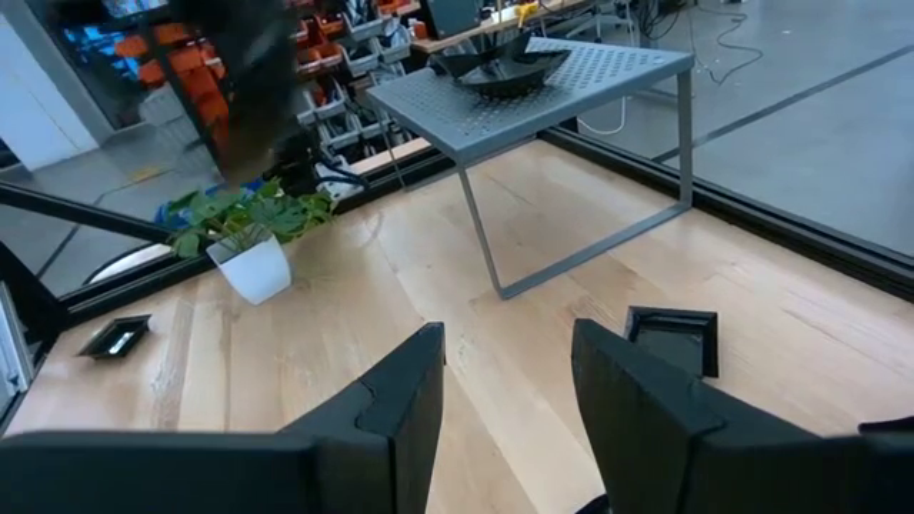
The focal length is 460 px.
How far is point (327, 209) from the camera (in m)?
0.619
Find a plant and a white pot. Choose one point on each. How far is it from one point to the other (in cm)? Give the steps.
Plant: pixel (233, 219), depth ~ 49.0 cm
White pot: pixel (254, 269), depth ~ 51.1 cm
Difference across the image ~ 5.5 cm
Depth difference = 51.1 - 49.0 = 2.1 cm
Total distance = sqrt(difference across the image**2 + depth difference**2) = sqrt(5.5**2 + 2.1**2) = 5.9 cm
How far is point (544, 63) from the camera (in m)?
0.396
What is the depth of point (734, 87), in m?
2.819
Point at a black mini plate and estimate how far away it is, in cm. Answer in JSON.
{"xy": [674, 333], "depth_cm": 34.3}
